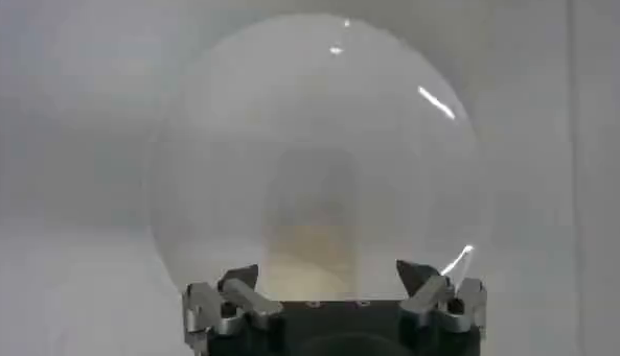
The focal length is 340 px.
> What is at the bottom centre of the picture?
It is a black and grey gripper with two jaws.
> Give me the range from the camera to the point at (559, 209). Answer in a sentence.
The camera is 362 millimetres from the point at (559, 209).
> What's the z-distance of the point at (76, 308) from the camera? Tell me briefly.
278 millimetres.
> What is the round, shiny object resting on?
A pale grey-white surface
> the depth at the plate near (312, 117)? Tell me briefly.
Roughly 326 millimetres.
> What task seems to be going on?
Reaching for a plate-like disc
